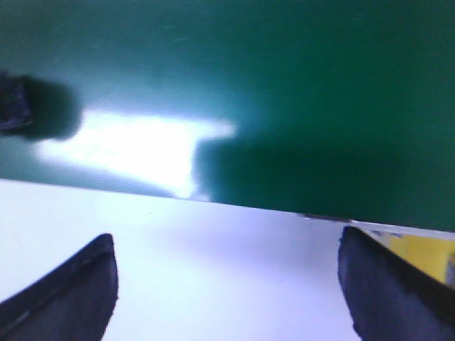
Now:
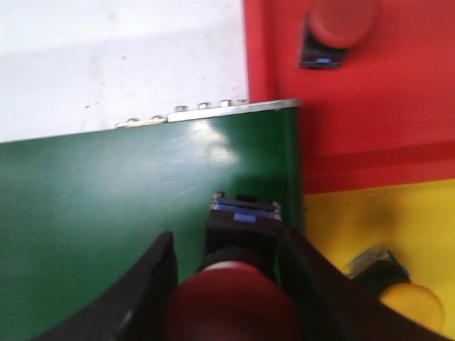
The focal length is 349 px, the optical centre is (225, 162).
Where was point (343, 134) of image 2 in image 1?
out of view
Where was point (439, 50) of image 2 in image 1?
out of view
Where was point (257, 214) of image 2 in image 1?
moved
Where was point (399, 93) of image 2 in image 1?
out of view
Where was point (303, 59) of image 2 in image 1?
out of view
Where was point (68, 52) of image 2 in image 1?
out of view
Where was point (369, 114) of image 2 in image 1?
out of view
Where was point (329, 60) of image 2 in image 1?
out of view
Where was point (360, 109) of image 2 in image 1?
out of view
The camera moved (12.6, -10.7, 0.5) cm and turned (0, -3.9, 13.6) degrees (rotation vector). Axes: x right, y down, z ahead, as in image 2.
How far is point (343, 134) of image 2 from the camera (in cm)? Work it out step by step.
Same point in image 1: out of view, so can't triangulate
Depth by eye ≈ 26.8 cm
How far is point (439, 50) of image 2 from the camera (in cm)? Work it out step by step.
Same point in image 1: out of view, so can't triangulate
Depth by eye ≈ 26.2 cm
